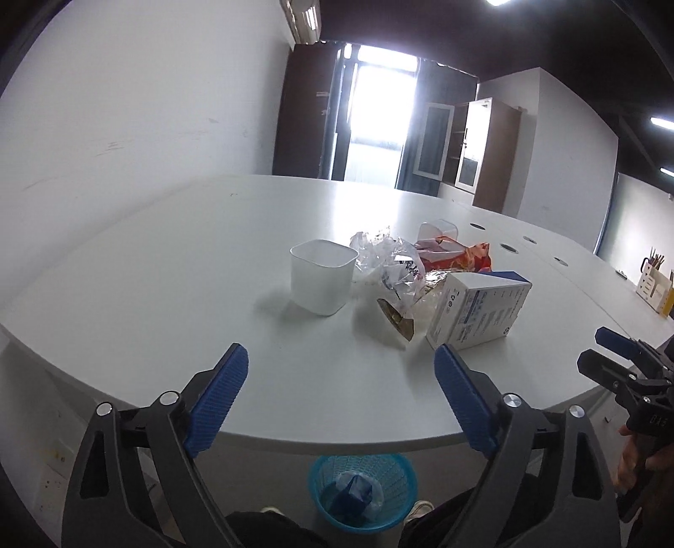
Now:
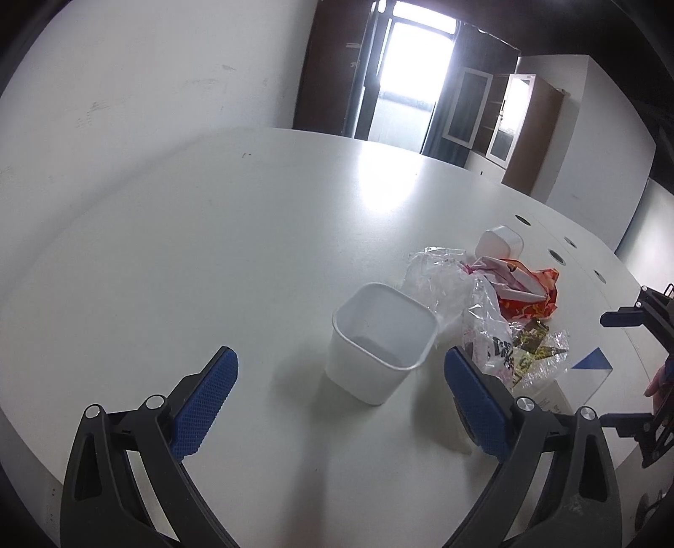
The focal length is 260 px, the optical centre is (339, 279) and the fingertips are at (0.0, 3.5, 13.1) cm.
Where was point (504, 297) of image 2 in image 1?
[432, 260]
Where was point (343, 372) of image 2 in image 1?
[301, 291]
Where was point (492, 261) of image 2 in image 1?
[425, 242]
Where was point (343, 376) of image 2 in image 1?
[302, 295]
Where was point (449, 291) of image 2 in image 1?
[381, 255]
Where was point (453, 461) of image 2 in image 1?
[389, 352]
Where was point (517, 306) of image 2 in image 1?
[446, 265]
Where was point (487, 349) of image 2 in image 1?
[400, 272]
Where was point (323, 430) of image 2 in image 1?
[287, 328]
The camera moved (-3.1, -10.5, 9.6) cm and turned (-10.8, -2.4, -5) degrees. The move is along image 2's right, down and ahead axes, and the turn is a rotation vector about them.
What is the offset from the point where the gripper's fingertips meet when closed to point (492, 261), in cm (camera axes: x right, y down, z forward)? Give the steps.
In image 1: (425, 242)
Lens distortion: noticeable, but triangulation still works here
With the camera's turn undone = (425, 242) rotated by (10.8, 2.4, 5) degrees = (447, 198)
Disparity in y = 198 - 261 = -63 px
Pixels from centre = 198 - 279 = -81 px
Depth = (focal length * move down - pixels from centre * move ahead) / disparity = (260 * (-10.5) - (-81) * 9.6) / (-63) = (-2730 - (-777.6)) / (-63) = -1952.4 / (-63) = 31.0 cm
Right of the camera ≈ 20.8 cm
Down from the camera ≈ -2.5 cm
From the fingertips = (right, down, depth) - fingertips = (20.8, -2.5, 31.0) - (0.0, 3.5, 13.1) = (20.8, -6.0, 17.9) cm
Between the fingers? no
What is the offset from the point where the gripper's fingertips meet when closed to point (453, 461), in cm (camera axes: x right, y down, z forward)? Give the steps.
In image 1: (389, 352)
Lens distortion: too large to triangulate
Estimated depth ≈ 14.1 cm
Right of the camera ≈ 8.3 cm
Down from the camera ≈ 13.3 cm
From the fingertips = (right, down, depth) - fingertips = (8.3, 13.3, 14.1) - (0.0, 3.5, 13.1) = (8.3, 9.8, 1.0) cm
Between the fingers? no
